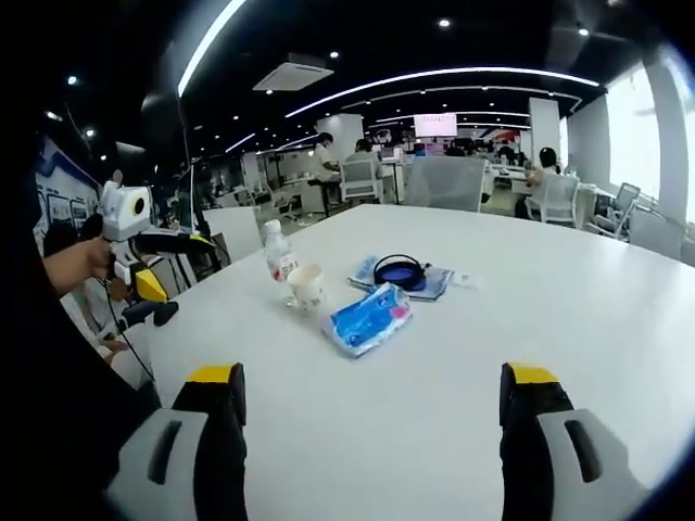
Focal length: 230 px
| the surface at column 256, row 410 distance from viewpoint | 24.9 centimetres. |
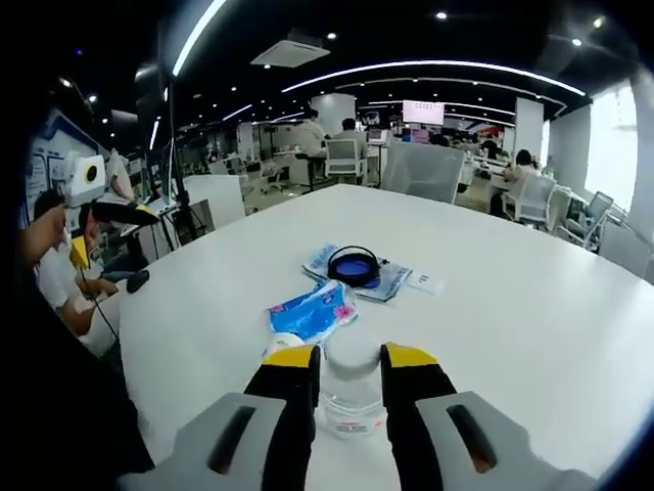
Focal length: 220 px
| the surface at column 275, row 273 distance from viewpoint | 48.3 centimetres. |
